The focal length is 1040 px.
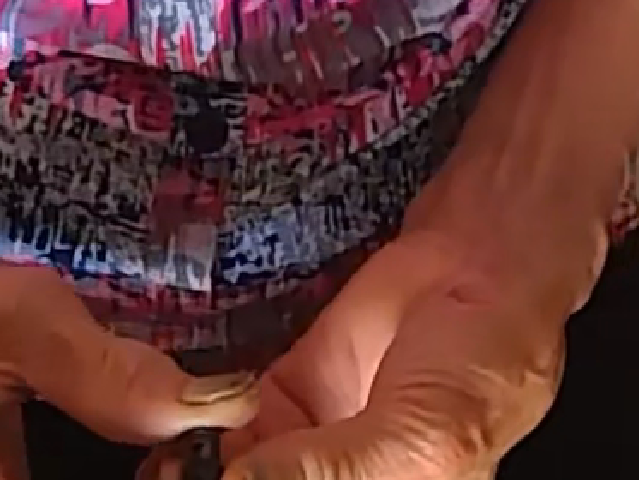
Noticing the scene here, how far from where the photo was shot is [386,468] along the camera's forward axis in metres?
0.237

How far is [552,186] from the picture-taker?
0.296 m

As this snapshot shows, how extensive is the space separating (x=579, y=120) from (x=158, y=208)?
0.129 meters

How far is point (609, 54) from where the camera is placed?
320mm

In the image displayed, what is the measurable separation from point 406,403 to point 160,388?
59mm

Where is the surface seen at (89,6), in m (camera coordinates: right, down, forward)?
(-0.063, -0.064, 0.286)

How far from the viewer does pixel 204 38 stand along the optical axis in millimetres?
283

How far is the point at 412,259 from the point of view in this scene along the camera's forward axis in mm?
284

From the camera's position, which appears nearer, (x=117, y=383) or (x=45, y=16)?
(x=117, y=383)

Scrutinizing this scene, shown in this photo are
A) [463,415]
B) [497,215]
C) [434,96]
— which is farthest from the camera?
[434,96]

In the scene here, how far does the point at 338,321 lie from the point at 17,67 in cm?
11.7

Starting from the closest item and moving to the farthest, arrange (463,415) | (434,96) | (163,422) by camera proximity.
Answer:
(163,422)
(463,415)
(434,96)

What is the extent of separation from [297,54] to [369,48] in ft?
0.073

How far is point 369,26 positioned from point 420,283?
0.080m

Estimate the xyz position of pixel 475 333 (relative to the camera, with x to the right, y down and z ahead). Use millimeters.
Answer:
(38, 23, 255)

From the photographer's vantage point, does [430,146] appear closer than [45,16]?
No

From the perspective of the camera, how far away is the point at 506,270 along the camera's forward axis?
0.269 metres

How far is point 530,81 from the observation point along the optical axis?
1.047ft

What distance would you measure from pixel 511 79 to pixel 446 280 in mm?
83

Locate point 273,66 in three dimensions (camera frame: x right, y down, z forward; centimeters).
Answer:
(-1.3, -5.0, 29.7)

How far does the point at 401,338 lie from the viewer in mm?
269

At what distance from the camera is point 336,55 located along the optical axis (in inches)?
11.96

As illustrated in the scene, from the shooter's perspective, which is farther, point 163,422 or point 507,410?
point 507,410
